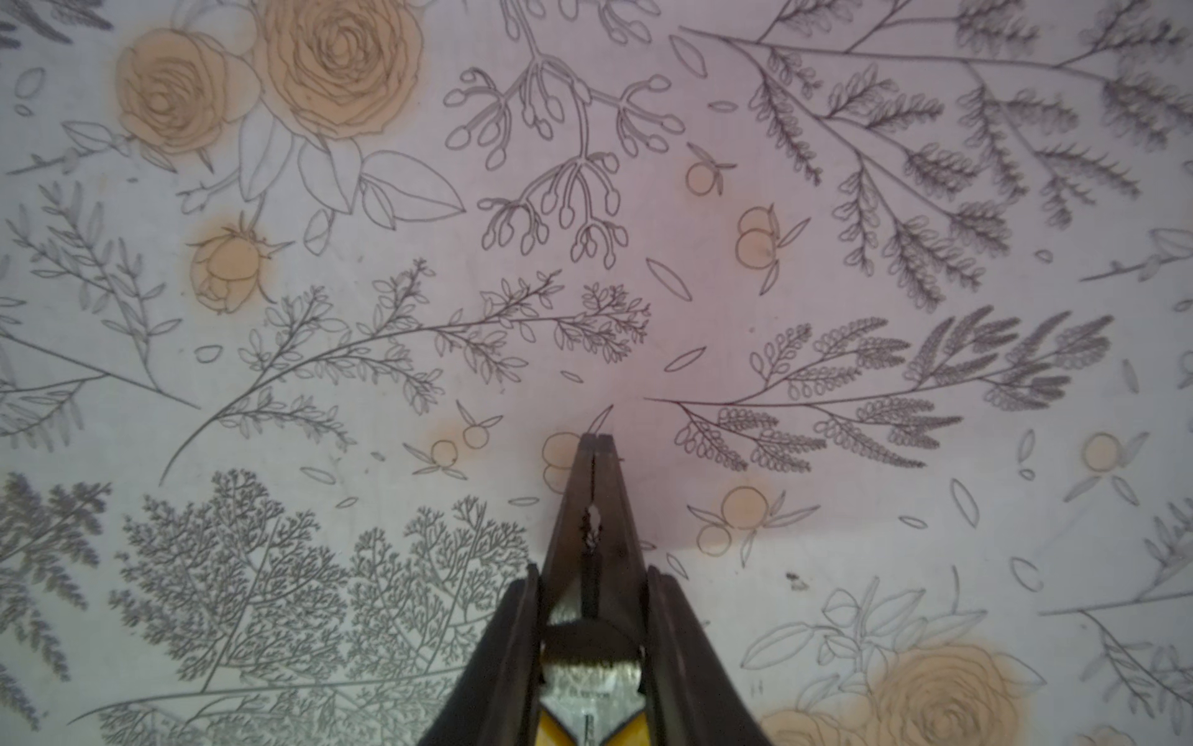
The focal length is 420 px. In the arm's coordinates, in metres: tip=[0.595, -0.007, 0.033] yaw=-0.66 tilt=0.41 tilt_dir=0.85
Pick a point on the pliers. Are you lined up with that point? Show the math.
Pliers: pixel (548, 687)
Spot straight below the gripper: (588, 571)
Offset right in the image: about -0.008 m
Offset up in the image: about -0.010 m
Image right, in the arm's axes = (cos(yaw), sin(yaw)) = (cos(-0.66), sin(-0.66)) = (0.790, -0.613)
Image up, in the arm's axes = (-sin(yaw), cos(yaw)) = (0.613, 0.790)
Move = offset right * image right + offset up * image up = -0.008 * (0.790, -0.613) + (-0.010) * (0.613, 0.790) = (-0.012, -0.003) m
New position = tip + move = (0.595, -0.007) + (-0.012, -0.003) = (0.583, -0.010) m
Length of the move = sqrt((-0.012)^2 + (-0.003)^2) = 0.012 m
Lined up (within 0.02 m)? 0.012 < 0.02, so yes
